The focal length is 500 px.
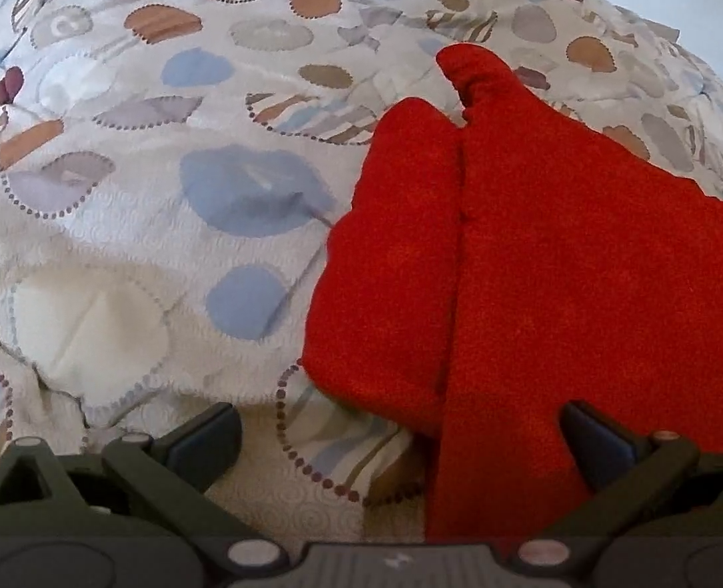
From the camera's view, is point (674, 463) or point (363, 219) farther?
point (363, 219)

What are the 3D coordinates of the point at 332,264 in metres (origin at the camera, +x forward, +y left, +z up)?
(0.173, 0.010, 0.010)

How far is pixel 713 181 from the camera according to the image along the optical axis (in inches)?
14.81

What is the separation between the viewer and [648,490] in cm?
7.0

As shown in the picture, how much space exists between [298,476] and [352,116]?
0.21 m

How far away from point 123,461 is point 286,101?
0.24 metres

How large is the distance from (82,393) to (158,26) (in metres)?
0.29

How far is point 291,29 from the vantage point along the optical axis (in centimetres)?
35.3

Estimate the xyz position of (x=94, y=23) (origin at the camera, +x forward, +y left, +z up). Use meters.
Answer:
(0.289, 0.203, 0.199)

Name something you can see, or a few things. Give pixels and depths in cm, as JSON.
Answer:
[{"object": "quilted comforter", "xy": [128, 128], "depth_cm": 22.6}]

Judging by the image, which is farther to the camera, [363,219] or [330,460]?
[363,219]

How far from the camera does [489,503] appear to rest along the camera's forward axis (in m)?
0.12

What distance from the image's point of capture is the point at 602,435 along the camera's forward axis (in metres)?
0.10

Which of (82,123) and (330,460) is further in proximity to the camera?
(82,123)

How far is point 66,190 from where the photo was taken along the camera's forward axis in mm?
188

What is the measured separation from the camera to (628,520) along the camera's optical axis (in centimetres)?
6.4

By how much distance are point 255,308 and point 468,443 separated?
9.3cm

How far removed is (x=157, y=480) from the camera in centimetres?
7.9
